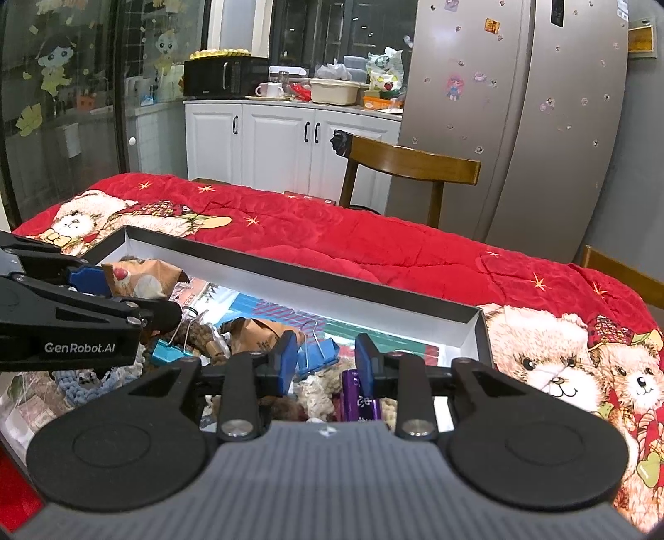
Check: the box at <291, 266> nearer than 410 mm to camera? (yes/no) Yes
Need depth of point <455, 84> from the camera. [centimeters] Looks like 92.7 cm.
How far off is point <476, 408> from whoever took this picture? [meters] Point <476, 408> sits about 0.060 m away.
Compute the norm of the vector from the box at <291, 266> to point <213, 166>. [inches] 73.0 in or so.
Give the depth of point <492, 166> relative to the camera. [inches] Roughly 40.9 in.
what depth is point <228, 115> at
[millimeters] It's roughly 1603 mm from the lens.
